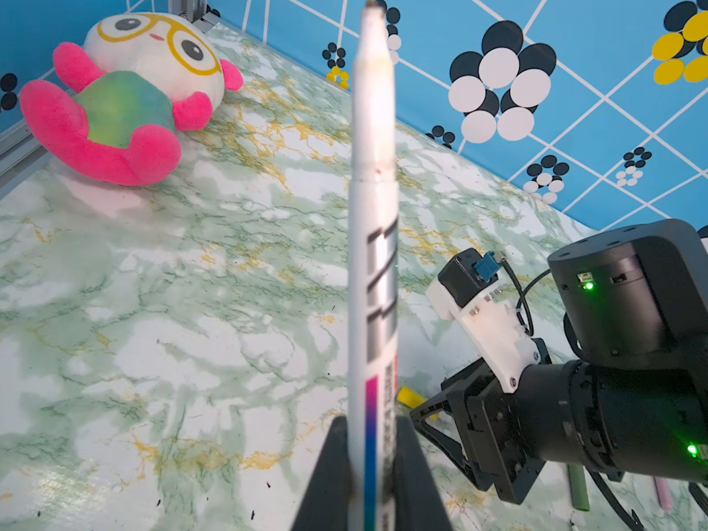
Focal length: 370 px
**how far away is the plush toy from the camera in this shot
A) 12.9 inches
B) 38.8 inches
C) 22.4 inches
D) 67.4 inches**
A)

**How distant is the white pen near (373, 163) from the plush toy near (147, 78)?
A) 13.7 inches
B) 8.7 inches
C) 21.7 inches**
A)

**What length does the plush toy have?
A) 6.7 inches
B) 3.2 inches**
A)

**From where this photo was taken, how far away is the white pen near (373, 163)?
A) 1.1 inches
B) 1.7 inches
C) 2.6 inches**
C)

